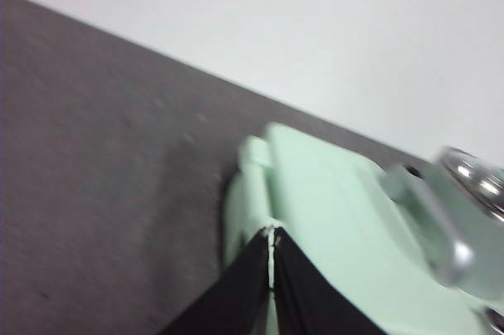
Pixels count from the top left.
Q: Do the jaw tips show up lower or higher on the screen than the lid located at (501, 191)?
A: lower
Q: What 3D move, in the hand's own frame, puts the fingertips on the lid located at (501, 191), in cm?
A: right 24.6 cm, down 11.3 cm and forward 26.0 cm
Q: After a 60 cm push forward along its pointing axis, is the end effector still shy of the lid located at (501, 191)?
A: no
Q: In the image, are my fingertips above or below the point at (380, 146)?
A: below
